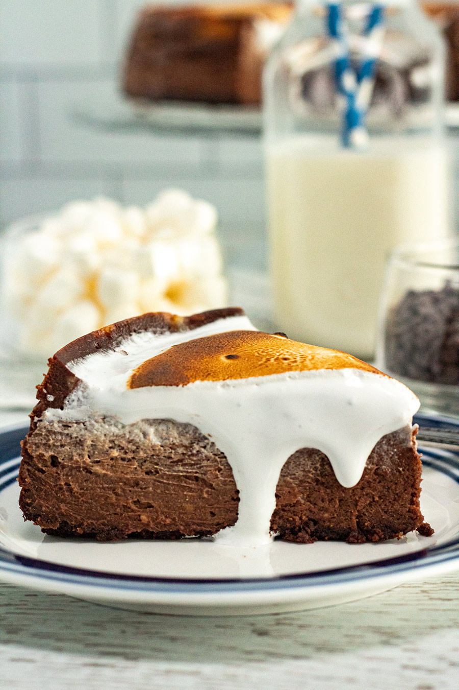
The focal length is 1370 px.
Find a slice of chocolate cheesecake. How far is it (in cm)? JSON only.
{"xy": [218, 438], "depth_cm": 36.2}
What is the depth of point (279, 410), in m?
0.358
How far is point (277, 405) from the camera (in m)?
0.357
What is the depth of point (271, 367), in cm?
36.1
